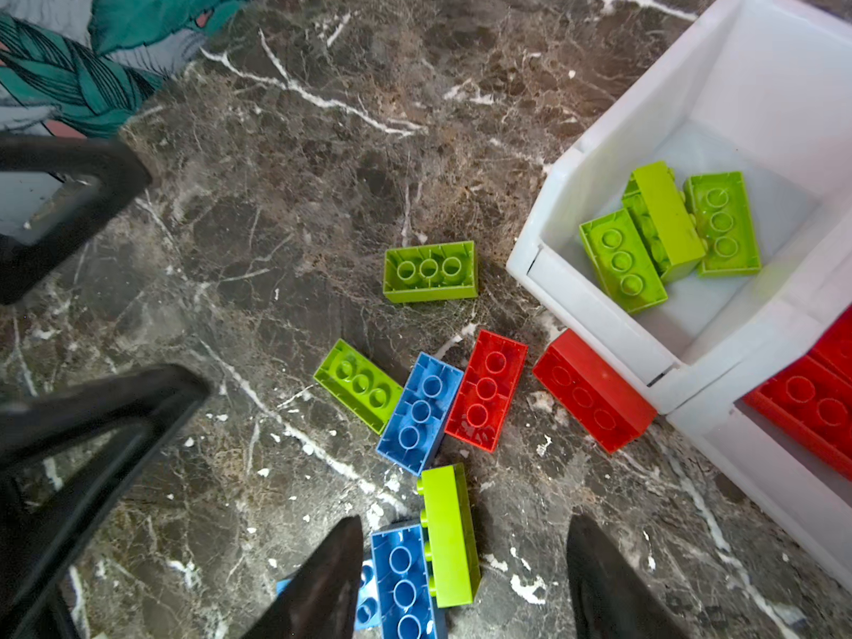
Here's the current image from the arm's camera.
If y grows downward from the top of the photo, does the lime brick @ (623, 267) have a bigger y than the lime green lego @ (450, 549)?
no
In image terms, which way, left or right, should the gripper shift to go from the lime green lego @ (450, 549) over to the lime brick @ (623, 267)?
right
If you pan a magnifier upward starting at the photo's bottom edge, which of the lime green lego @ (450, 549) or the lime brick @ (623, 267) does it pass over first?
the lime green lego
